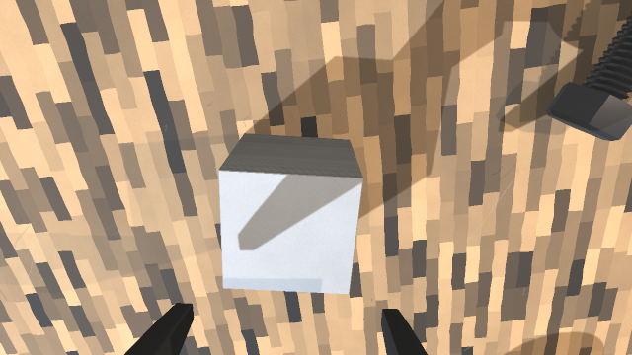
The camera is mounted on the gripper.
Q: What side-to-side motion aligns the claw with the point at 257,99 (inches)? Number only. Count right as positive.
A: -0.8
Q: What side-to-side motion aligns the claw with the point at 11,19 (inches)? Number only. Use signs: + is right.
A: -5.3
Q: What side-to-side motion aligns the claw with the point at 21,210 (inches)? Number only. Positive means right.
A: -6.4
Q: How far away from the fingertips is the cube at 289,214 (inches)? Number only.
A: 1.5
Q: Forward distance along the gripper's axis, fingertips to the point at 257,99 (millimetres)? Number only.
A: 75
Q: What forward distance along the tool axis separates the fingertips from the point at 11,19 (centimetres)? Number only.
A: 7.1
